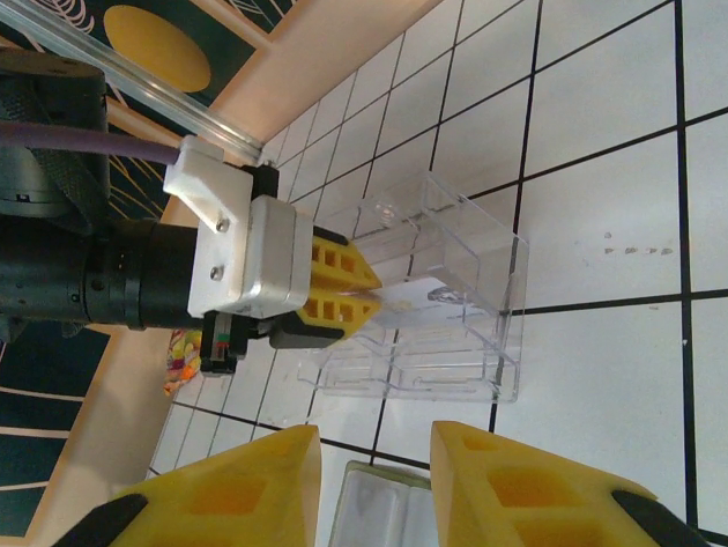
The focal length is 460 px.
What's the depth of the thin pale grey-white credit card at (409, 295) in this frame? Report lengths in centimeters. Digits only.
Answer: 27.3
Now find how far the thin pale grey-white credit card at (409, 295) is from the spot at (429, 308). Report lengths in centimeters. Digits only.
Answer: 1.9
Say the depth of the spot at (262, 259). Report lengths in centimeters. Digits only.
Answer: 16.7
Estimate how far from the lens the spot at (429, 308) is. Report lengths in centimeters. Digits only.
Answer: 28.4
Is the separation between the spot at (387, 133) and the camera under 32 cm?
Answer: No
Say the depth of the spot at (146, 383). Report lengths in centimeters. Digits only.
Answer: 77.3
